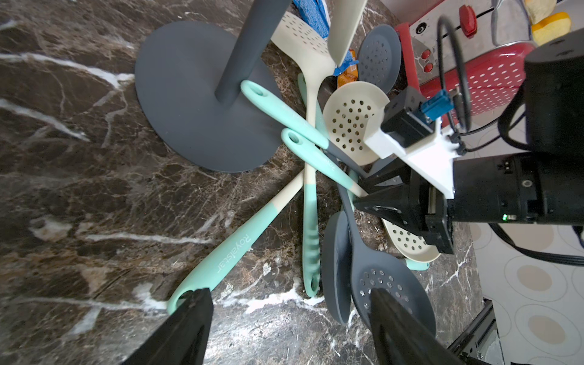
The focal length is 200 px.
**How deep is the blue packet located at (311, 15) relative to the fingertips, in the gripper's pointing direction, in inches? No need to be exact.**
11

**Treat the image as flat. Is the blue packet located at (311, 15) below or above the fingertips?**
Above.

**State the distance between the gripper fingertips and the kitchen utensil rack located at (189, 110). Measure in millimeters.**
159

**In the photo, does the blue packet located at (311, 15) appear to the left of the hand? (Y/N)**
N.

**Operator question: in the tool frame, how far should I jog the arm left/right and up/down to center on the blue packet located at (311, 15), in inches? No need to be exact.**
right 1; up 6

